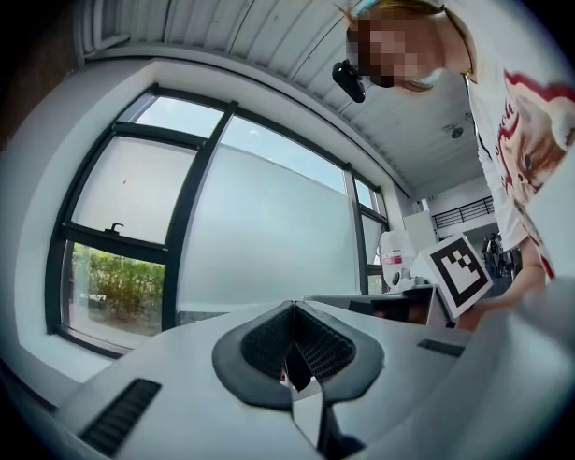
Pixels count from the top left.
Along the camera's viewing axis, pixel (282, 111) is 1.24 meters out.
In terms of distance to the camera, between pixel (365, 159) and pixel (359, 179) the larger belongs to pixel (359, 179).
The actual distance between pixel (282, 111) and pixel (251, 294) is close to 1.74 meters.
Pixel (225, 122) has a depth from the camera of 1.01 meters.
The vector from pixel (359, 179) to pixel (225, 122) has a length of 2.01 meters.
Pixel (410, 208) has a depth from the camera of 2.52 meters.
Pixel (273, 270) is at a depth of 0.99 meters.
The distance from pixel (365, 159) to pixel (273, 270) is 1.96 meters.
